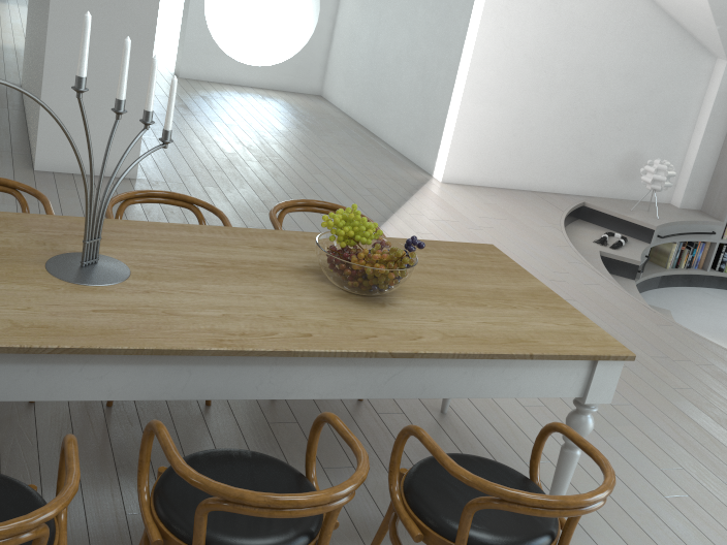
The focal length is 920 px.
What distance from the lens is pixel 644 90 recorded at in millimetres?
8594

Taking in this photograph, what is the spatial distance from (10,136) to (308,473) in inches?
201

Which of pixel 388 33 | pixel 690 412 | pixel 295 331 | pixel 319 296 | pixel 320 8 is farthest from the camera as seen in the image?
pixel 320 8

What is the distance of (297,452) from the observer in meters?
3.65

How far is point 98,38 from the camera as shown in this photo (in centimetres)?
600

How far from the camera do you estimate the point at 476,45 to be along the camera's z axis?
7775 millimetres

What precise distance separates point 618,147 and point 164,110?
433 centimetres

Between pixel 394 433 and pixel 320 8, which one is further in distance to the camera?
pixel 320 8

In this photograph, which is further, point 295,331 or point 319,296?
point 319,296

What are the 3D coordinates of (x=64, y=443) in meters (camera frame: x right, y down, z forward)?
(-0.72, 0.41, 2.20)

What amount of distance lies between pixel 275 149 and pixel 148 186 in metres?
1.93

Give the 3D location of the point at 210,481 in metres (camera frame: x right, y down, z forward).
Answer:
(-0.35, 0.48, 2.12)

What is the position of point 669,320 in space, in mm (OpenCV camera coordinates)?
(1983, 308, 6038)

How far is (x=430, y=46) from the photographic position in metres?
8.49

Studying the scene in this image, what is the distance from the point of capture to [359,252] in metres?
3.20

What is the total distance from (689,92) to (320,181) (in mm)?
3848

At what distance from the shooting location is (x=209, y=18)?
14.1 meters

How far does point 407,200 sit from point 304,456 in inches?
159

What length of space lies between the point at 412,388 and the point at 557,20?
19.2ft

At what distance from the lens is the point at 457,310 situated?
10.6 ft

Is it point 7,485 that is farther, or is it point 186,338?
point 186,338

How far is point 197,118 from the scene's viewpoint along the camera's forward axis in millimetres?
8617

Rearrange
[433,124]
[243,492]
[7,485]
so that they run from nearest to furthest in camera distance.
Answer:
[243,492] < [7,485] < [433,124]
